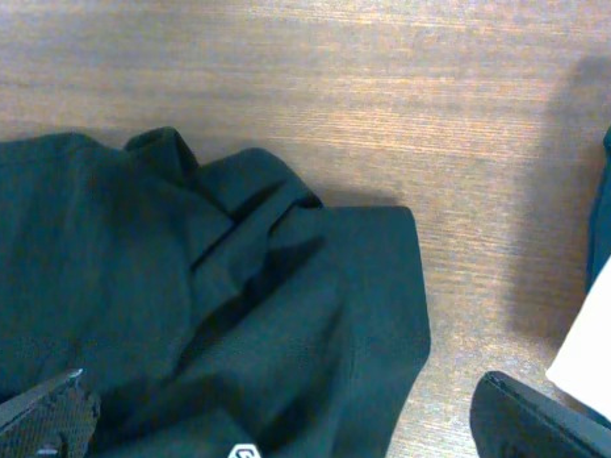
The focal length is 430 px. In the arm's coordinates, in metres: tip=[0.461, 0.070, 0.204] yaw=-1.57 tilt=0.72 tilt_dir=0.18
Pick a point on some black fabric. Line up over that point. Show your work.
Black fabric: at (130, 263)
Spot straight below the gripper: (328, 369)
Error right in the image ≈ -0.141 m
Error up in the image ≈ 0.072 m
Image right, in the arm's axes = (cos(yaw), sin(yaw)) = (cos(-1.57), sin(-1.57)) = (0.001, -1.000)
Image up, in the arm's axes = (-sin(yaw), cos(yaw)) = (1.000, 0.001)
Move = error right · image right + error up · image up = -0.141 · (0.001, -1.000) + 0.072 · (1.000, 0.001) = (0.072, 0.141) m
Goal = tip + move = (0.461, 0.070) + (0.072, 0.141) = (0.533, 0.211) m
Distance to move = √(0.072² + 0.141²) = 0.158 m
Lined up before moving (within 0.02 m)? 0.158 ≥ 0.02, so no
